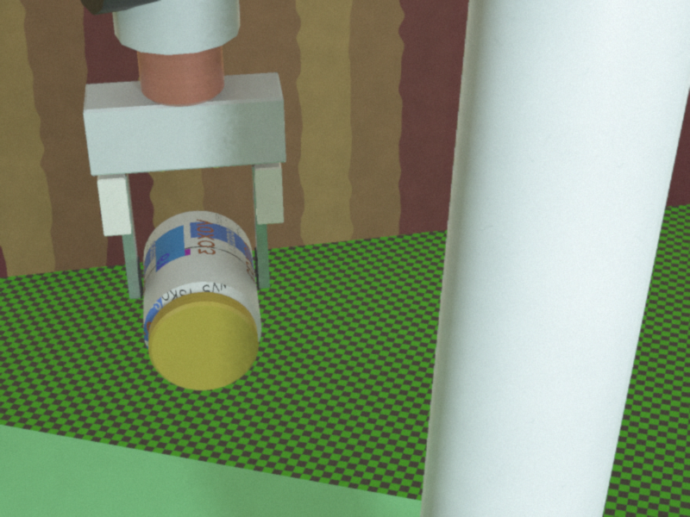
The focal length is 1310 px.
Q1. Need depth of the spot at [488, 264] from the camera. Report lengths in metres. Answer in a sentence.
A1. It's about 0.45 m away.

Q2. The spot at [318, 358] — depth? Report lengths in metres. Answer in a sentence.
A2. Its depth is about 2.59 m.

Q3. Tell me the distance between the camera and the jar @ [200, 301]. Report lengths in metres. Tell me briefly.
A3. Approximately 0.83 m.

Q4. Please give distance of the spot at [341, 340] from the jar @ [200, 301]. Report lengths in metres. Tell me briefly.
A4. About 1.82 m, straight-line.

